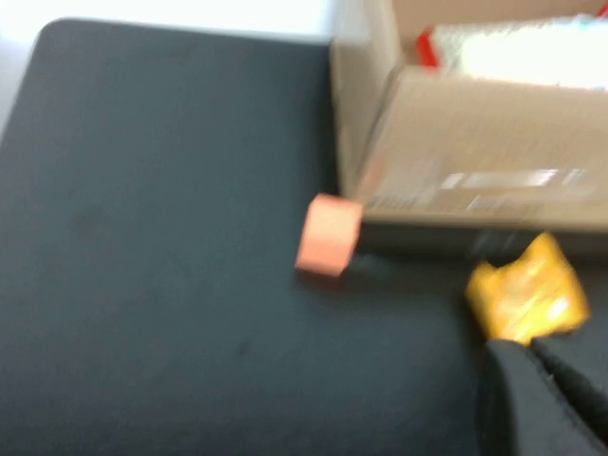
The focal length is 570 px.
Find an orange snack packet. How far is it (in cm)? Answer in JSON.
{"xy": [530, 298], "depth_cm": 42.5}
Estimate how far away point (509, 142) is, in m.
0.399
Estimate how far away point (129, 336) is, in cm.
39.5
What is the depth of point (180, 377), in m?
0.383
